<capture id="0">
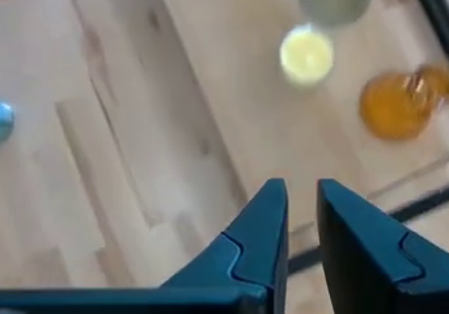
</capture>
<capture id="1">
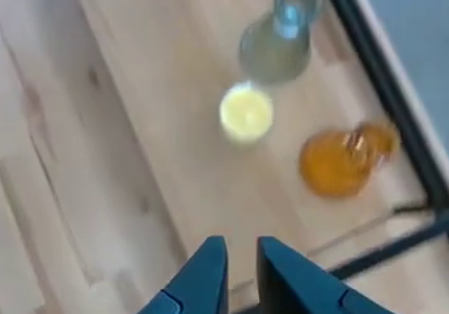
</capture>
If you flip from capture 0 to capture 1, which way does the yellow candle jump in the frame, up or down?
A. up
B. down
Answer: B
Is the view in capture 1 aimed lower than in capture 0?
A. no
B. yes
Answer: A
